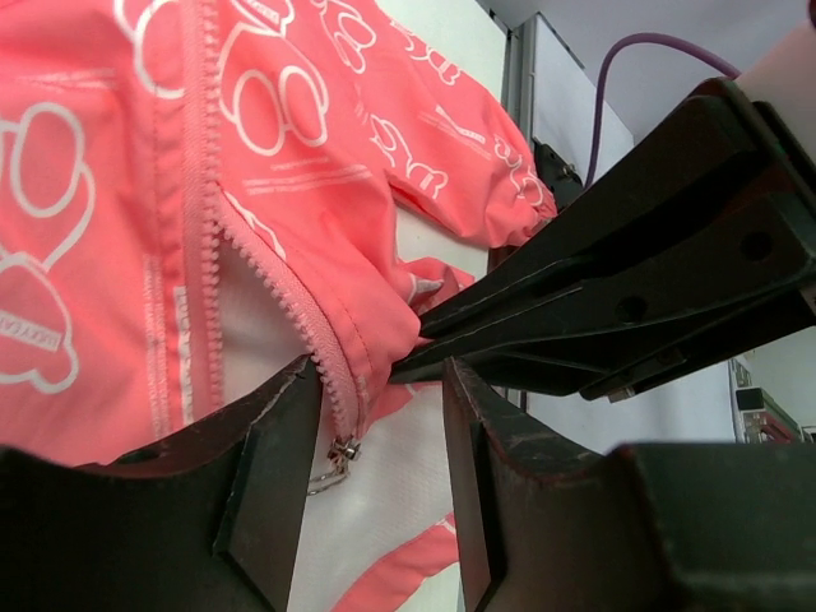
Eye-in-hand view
> To drag a selection box from the center of the zipper teeth seen at [282, 296] to the center of the small metal zipper slider seen at [344, 451] in top-origin pixel coordinates, would the y displacement be positive or negative? Format: JSON
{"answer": "positive"}
> If pixel rows were numbered from the bottom of the photo upward, which of the small metal zipper slider seen at [344, 451] or the zipper teeth seen at [282, 296] would sit on a lower-numbered row? Format: JSON
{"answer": "the small metal zipper slider"}
